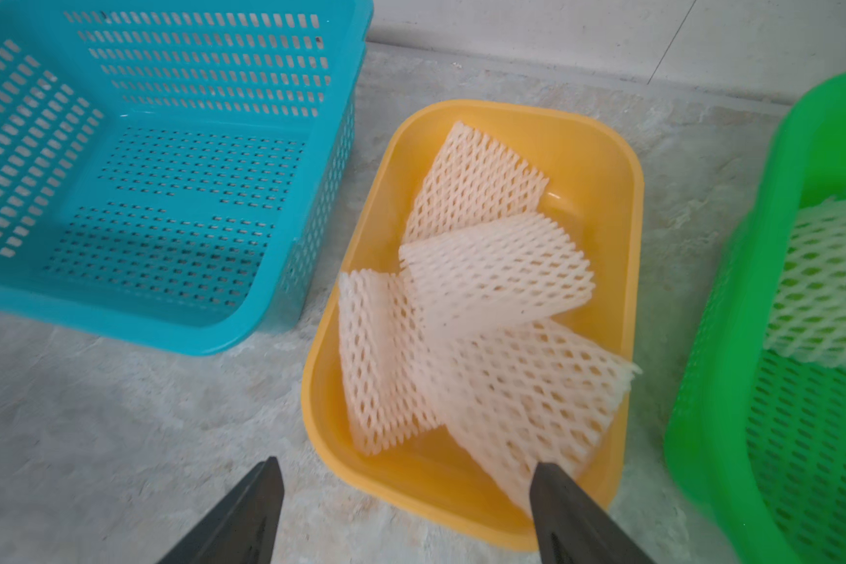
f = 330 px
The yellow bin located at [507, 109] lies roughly 23cm from the fingertips.
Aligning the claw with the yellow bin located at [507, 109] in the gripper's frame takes 7cm right and 9cm up.
